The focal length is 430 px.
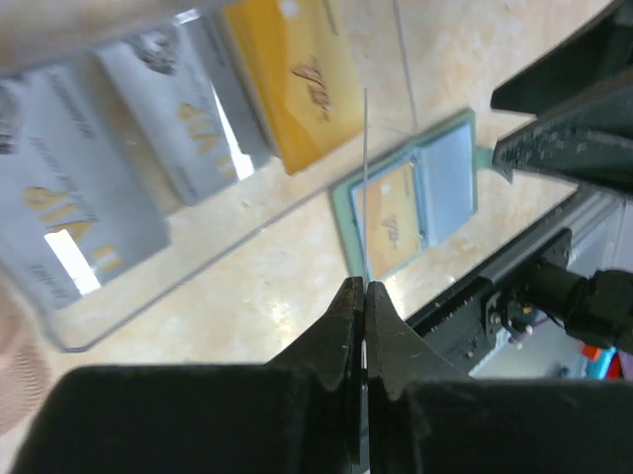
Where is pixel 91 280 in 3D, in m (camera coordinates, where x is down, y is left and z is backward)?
(0.019, 0.095, -0.193)

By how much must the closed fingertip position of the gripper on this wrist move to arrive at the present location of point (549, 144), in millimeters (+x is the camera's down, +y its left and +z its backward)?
(-60, -86, -30)

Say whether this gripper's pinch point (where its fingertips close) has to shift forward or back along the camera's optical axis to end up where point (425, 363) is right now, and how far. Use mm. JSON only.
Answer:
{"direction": "back", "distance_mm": 72}

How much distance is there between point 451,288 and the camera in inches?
17.84

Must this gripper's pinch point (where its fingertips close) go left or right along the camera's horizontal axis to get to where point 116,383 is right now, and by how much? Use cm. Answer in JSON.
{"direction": "left", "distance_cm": 3.2}

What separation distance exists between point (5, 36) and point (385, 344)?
19.0cm

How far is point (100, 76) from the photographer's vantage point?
199mm

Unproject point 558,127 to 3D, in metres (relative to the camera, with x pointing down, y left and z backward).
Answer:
(-0.047, -0.104, -0.172)

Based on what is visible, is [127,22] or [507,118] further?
[507,118]

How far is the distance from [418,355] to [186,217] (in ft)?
0.62

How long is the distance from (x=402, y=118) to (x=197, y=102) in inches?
6.22

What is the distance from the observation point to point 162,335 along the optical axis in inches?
10.29

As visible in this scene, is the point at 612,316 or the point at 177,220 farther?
the point at 612,316

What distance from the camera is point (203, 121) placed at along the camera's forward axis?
223 mm

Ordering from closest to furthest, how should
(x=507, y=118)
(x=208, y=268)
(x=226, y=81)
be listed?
(x=226, y=81)
(x=208, y=268)
(x=507, y=118)

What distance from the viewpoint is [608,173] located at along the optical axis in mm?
176

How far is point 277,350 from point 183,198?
138mm

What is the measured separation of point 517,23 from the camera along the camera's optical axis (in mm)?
357

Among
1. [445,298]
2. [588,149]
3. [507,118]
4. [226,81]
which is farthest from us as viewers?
[445,298]

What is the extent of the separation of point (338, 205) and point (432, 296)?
177 millimetres

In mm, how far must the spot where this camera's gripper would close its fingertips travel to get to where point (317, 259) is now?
165

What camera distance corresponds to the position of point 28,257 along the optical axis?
0.18 metres

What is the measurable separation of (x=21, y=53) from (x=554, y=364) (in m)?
0.82

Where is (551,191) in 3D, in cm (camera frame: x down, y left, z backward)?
(-5.7, -29.2, -50.2)

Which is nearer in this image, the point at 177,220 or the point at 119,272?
the point at 119,272

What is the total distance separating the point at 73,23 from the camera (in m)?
0.19

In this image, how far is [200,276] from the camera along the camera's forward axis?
0.26 m
